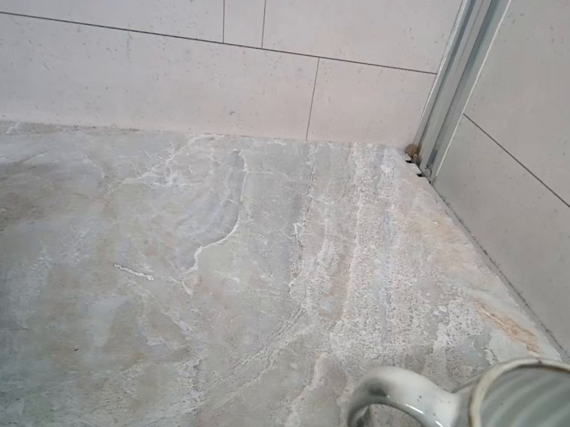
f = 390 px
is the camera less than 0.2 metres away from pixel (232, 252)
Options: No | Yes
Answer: No
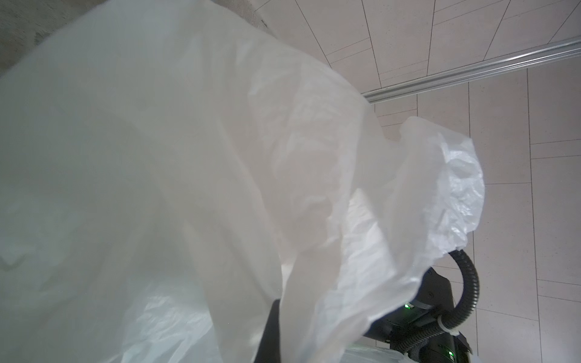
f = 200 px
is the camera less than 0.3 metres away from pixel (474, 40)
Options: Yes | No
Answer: No
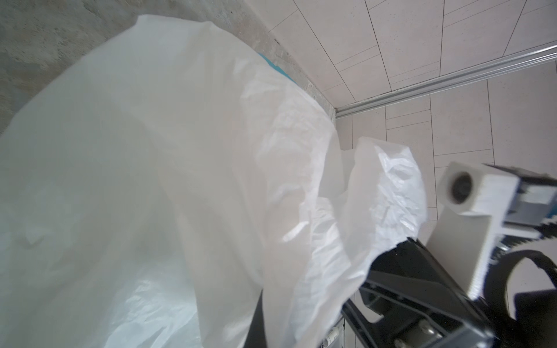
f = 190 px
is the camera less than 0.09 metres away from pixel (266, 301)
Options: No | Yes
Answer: Yes
